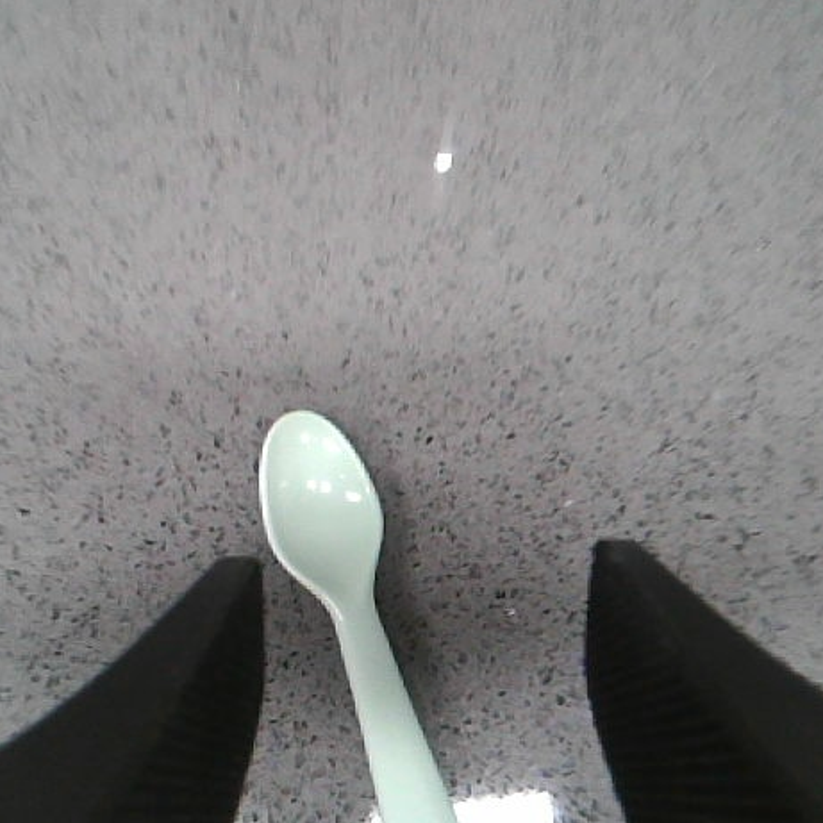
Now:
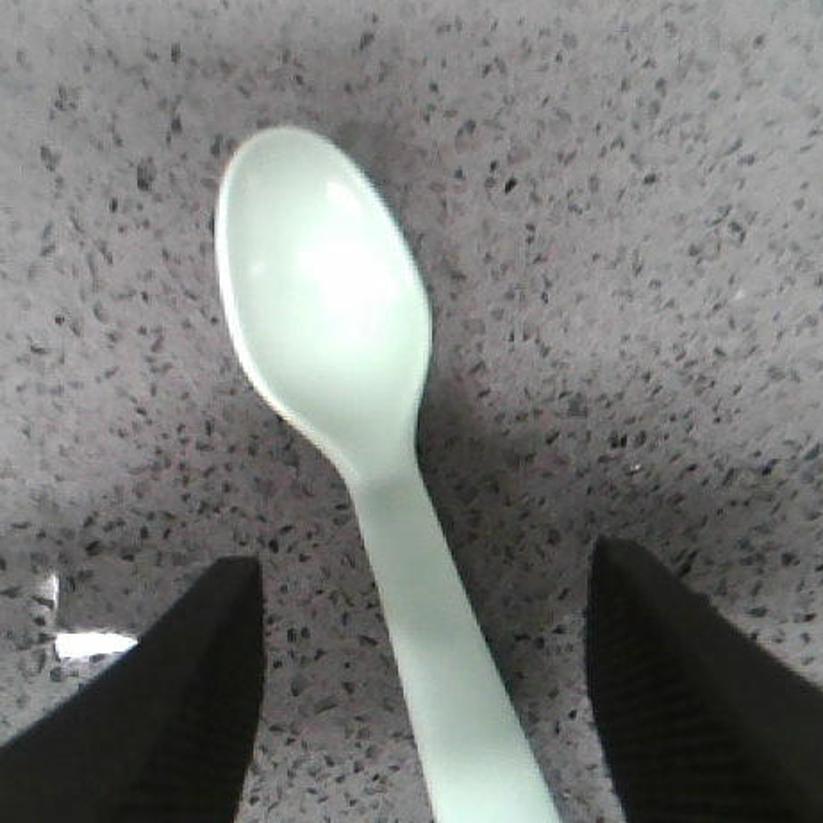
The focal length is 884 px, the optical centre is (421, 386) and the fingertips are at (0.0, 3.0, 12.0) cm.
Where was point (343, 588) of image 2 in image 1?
[329, 692]
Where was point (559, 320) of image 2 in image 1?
[461, 519]
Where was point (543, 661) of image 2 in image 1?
[458, 743]
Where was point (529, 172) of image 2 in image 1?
[440, 432]
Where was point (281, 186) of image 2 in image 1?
[297, 442]
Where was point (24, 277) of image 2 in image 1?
[144, 499]
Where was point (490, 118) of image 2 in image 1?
[416, 403]
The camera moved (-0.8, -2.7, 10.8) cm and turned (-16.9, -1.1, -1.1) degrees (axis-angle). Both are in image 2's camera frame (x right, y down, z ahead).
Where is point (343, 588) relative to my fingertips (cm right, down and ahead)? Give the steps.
Match in image 1: (329, 692)
Lens distortion: small
With the camera's turn undone = (329, 692) rotated by (16.9, 1.1, 1.1) degrees = (348, 418)
Parallax in y = 418 − 588 = -170 px
Pixels from centre = 418 − 386 = 32 px
Depth = (focal length × move down − pixels from centre × move ahead) / parallax = (884 × (-2.7) − 32 × 10.8) / (-170) = (-2386.8 − 345.6) / (-170) = -2732.4 / (-170) = 16.1 cm
Right of the camera = (x − centre x) × depth / focal length = (343 − 421) × 16.1 / 884 = -1.4 cm
Down from the camera = (y − centre y) × depth / focal length = (588 − 386) × 16.1 / 884 = 3.7 cm
Offset = (right, down, depth) − fingertips = (-1.4, 3.7, 16.1) − (0.0, 3.0, 12.0) = (-1.4, 0.7, 4.1) cm
Between the fingers? no
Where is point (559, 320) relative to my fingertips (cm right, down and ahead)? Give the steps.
Match in image 1: (461, 519)
Lens distortion: small
With the camera's turn undone = (461, 519) rotated by (16.9, 1.1, 1.1) degrees = (478, 257)
Parallax in x = 478 − 559 = -81 px
Pixels from centre = 478 − 421 = 57 px
Depth = (focal length × move right − pixels from centre × move ahead) / parallax = (884 × (-0.8) − 57 × 10.8) / (-81) = (-707.2 − 615.6) / (-81) = -1322.8 / (-81) = 16.3 cm
Right of the camera = (x − centre x) × depth / focal length = (559 − 421) × 16.3 / 884 = 2.5 cm
Down from the camera = (y − centre y) × depth / focal length = (320 − 386) × 16.3 / 884 = -1.2 cm
Offset = (right, down, depth) − fingertips = (2.5, -1.2, 16.3) − (0.0, 3.0, 12.0) = (2.5, -4.2, 4.3) cm
Between the fingers? no
